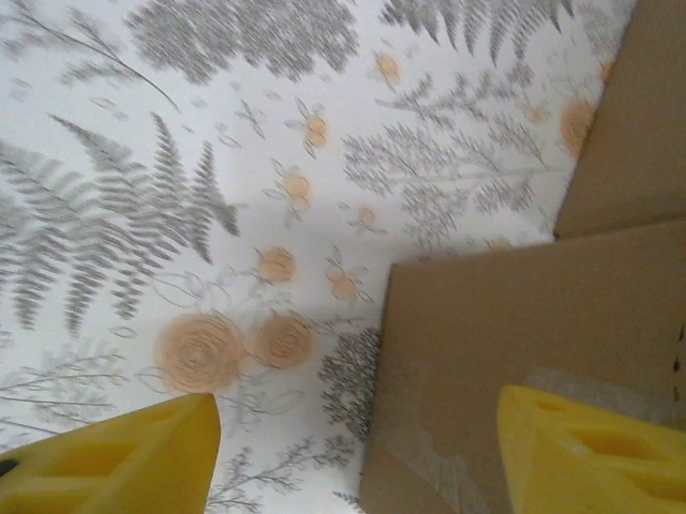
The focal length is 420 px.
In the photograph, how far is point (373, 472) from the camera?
0.685 ft

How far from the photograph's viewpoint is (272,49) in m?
0.229

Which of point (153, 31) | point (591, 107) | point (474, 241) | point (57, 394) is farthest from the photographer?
point (591, 107)

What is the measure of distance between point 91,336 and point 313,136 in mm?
149

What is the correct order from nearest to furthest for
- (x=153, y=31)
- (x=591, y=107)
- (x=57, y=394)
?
(x=57, y=394) < (x=153, y=31) < (x=591, y=107)

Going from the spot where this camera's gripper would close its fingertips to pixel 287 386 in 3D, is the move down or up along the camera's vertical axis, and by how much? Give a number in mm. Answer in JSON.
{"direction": "down", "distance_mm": 32}

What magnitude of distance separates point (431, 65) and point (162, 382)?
237 millimetres

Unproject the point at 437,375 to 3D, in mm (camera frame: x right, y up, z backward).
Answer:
(37, -48, -169)

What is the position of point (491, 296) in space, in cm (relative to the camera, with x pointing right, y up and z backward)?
(5.2, -1.4, -15.0)

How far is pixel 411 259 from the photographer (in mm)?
244

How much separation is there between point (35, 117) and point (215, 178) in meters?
0.083

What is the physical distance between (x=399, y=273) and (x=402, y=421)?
0.253 ft

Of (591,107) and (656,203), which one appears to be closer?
(656,203)

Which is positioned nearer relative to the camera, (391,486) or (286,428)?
(391,486)

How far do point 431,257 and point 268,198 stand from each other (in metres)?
0.100

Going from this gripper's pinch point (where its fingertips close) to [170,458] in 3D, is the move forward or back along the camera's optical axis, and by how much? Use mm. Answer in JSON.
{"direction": "back", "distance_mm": 21}

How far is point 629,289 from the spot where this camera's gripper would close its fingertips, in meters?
0.072

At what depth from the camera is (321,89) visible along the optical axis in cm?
23.5

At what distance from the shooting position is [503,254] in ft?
0.500

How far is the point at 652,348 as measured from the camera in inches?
3.53

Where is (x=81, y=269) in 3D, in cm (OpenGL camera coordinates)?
(-12.2, -0.5, -19.1)

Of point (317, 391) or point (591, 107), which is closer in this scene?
point (317, 391)

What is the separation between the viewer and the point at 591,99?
0.985ft

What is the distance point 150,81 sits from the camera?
0.207 metres

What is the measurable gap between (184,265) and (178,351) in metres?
0.042

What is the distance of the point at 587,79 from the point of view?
0.987 ft

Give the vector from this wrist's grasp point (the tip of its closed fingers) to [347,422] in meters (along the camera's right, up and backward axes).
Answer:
(-0.001, -0.054, -0.130)
